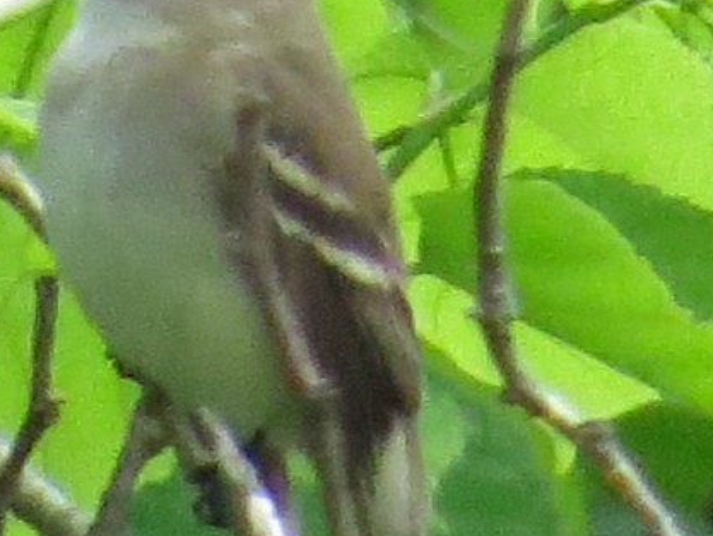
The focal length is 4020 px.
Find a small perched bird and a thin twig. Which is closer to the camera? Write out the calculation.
Small perched bird: at (188, 202), depth ≈ 61.7 cm
Thin twig: at (36, 393), depth ≈ 49.9 cm
Depths: 49.9 < 61.7
Answer: thin twig
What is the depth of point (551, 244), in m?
0.562
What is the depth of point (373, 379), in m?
0.615
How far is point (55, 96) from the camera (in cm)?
62.4
